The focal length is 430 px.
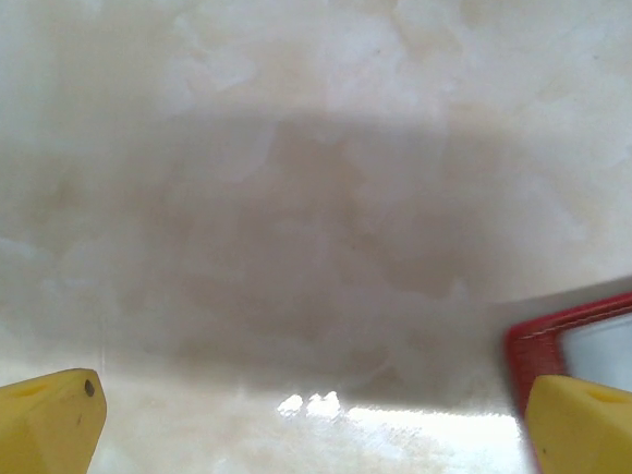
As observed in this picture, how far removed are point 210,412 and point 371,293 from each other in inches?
2.35

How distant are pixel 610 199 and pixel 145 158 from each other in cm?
13.0

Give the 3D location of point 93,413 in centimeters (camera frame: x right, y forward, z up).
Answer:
(-4.8, 9.0, -3.8)

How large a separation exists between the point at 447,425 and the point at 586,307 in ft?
0.166

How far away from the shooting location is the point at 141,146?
0.123m

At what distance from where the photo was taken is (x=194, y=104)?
0.398ft

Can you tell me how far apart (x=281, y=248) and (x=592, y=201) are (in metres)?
0.086

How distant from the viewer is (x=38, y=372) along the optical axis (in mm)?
131

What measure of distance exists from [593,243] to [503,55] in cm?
5.6

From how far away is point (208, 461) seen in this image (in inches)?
5.06

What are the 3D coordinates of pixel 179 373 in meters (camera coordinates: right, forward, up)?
(-0.041, 0.127, -0.041)

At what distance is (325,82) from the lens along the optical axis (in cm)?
11.8

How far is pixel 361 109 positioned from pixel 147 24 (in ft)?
0.215

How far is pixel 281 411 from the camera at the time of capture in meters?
0.126

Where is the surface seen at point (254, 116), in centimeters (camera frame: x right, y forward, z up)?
(-1.7, 12.0, 3.4)

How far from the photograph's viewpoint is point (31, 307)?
129mm

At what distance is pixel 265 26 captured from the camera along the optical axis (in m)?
0.118

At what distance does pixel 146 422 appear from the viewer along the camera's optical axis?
0.423ft
